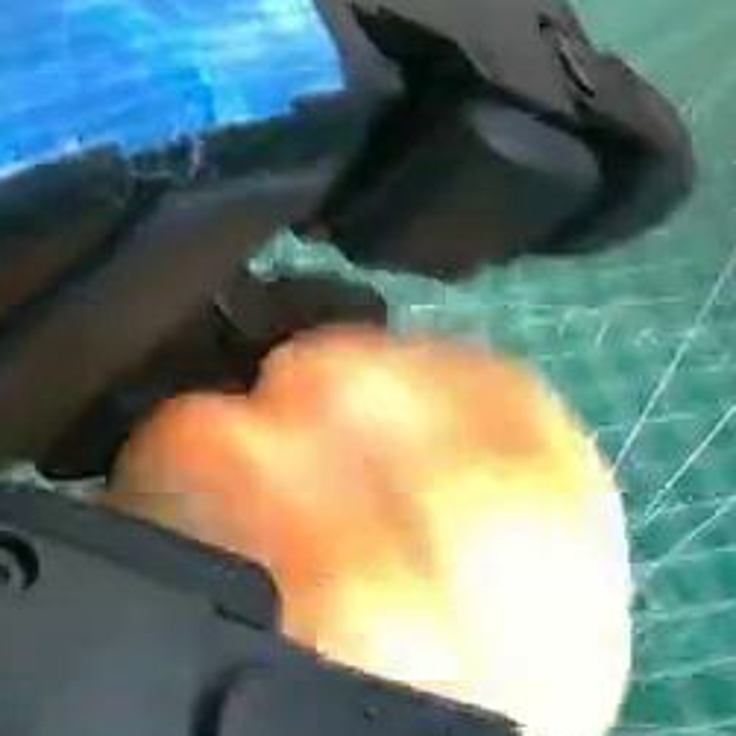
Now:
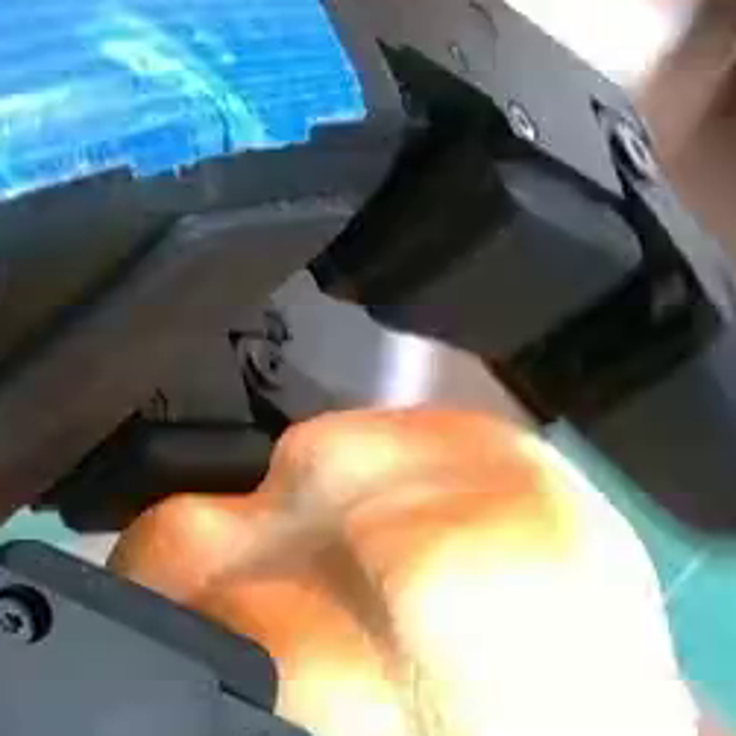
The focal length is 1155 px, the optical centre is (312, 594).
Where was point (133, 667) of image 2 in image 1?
moved
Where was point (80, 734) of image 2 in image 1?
moved
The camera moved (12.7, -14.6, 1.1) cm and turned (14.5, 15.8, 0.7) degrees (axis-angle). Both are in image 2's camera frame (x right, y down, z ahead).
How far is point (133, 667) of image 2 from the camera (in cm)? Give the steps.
Match in image 1: it moved, so can't triangulate
Depth by eye: about 8.0 cm
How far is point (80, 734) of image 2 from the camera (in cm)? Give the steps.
Match in image 1: it moved, so can't triangulate
Depth by eye: about 7.6 cm
